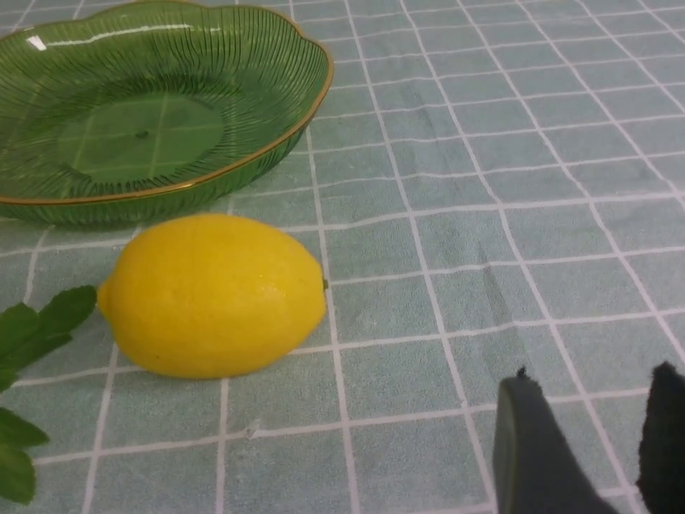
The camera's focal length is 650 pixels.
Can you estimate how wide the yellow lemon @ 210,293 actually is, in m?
Looks like 0.086 m.

